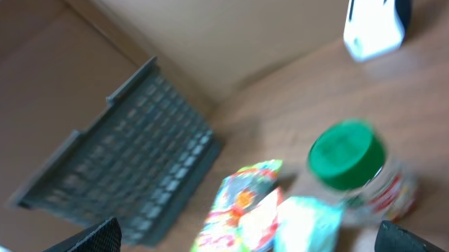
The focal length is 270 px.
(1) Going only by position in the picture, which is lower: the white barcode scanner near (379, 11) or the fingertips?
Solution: In the picture, the fingertips appear lower than the white barcode scanner near (379, 11).
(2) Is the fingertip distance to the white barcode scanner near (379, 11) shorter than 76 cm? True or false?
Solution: true
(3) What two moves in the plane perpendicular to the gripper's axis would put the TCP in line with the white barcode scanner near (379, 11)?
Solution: Go 20.3 cm to the right and 7.5 cm up.
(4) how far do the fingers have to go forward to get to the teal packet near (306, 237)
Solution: Close to 11.9 cm.
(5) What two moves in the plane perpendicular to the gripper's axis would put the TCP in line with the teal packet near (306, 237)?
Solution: To center the teal packet near (306, 237) on the tool axis, the gripper moves 5.5 cm to the right and 12.5 cm down.
